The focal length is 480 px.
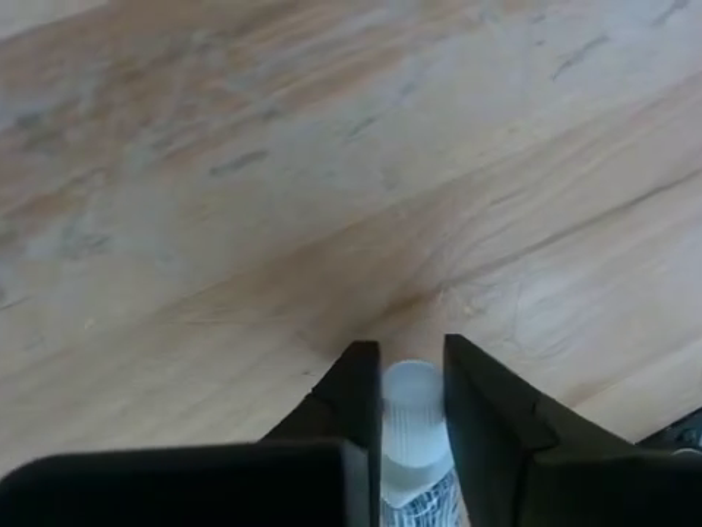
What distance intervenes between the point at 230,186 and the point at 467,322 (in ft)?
0.203

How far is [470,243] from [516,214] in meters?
0.012

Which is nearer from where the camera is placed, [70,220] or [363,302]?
[70,220]

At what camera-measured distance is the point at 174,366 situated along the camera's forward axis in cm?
9.5

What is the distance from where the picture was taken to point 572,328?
0.118 m

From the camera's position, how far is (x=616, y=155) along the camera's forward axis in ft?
0.323

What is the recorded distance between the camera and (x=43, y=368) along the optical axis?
0.287 feet

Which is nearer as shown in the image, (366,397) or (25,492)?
(25,492)

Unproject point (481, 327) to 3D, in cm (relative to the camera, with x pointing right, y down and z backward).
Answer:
(3.1, 1.5, -11.2)

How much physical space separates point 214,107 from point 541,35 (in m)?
0.058

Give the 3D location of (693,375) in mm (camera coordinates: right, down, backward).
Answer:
(108, 35, -143)

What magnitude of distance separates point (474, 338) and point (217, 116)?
0.076 metres

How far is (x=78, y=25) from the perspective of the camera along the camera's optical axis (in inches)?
2.55

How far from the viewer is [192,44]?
0.227ft

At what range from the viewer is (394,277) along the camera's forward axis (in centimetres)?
9.8

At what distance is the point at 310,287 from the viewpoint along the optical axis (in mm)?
94

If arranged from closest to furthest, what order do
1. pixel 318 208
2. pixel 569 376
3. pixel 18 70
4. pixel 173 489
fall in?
pixel 173 489 → pixel 18 70 → pixel 318 208 → pixel 569 376
